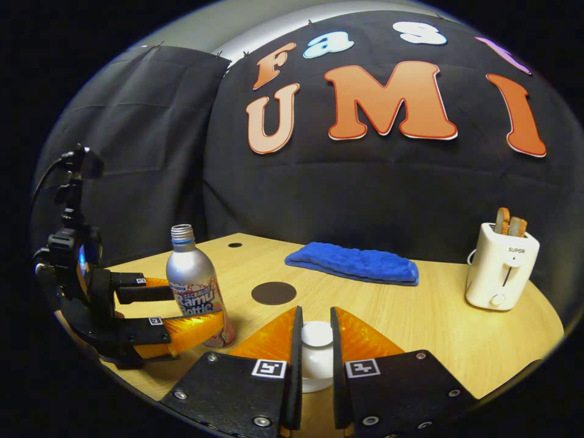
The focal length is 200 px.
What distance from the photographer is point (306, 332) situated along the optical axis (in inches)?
4.21

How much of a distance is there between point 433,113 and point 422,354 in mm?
511

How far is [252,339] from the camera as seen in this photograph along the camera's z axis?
0.09 metres

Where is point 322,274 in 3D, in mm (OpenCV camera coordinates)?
(70, 149, 442)

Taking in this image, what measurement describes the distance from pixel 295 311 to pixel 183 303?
12.3cm

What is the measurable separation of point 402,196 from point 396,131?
0.623ft

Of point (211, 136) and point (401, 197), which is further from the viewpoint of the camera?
point (211, 136)

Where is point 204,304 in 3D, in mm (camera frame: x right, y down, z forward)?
(-94, 99, 169)

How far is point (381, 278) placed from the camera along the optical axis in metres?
0.36

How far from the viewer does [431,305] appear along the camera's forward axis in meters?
0.24

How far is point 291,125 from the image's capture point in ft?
1.93

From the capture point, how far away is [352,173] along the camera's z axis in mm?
494

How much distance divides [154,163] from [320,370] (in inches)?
43.45

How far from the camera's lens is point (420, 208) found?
397mm

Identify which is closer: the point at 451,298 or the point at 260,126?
the point at 451,298

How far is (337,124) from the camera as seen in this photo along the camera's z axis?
1.592 ft

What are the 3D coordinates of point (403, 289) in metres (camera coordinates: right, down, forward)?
(0.222, 0.164, 0.320)

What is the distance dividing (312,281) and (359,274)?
0.351 ft

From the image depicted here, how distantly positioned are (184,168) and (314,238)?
819mm

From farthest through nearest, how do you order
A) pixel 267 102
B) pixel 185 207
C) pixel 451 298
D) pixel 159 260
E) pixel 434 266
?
pixel 185 207
pixel 267 102
pixel 159 260
pixel 434 266
pixel 451 298

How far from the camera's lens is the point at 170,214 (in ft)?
2.84

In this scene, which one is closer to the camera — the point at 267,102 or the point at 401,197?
the point at 401,197

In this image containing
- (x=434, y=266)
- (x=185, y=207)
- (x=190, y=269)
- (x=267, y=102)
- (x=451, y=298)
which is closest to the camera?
(x=190, y=269)
